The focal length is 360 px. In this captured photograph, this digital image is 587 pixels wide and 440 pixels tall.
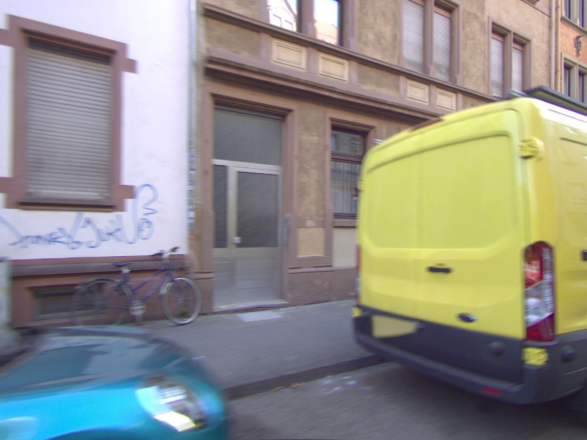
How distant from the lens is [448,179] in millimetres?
2858

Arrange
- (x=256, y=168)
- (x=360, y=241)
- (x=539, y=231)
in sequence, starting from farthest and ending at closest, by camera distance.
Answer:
(x=256, y=168) > (x=360, y=241) > (x=539, y=231)

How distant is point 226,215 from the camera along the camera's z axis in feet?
20.7

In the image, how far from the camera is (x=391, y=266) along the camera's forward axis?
3292 mm

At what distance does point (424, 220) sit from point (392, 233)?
1.26 feet

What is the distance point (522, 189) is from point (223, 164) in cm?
483

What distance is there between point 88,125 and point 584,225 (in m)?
5.96

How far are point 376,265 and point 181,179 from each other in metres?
3.59

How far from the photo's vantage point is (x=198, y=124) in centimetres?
585

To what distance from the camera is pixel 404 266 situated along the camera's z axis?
316 centimetres

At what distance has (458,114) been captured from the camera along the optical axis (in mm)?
2843

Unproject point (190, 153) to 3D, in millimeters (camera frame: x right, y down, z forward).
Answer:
(-1633, -1018, 5782)

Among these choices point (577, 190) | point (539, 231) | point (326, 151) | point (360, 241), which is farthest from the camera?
point (326, 151)

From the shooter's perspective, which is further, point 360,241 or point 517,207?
point 360,241

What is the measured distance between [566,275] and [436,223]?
0.93m

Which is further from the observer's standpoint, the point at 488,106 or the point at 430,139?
the point at 430,139

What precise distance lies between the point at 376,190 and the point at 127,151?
12.4ft

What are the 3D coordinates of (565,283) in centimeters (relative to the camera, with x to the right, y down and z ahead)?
(190, 43, 246)

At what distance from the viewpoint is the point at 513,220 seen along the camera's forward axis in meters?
2.43

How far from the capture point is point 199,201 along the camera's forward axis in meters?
5.87

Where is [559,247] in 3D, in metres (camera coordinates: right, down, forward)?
(1.84, 0.18, 2.45)

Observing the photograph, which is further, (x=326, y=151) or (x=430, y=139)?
(x=326, y=151)

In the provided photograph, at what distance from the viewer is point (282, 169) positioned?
264 inches
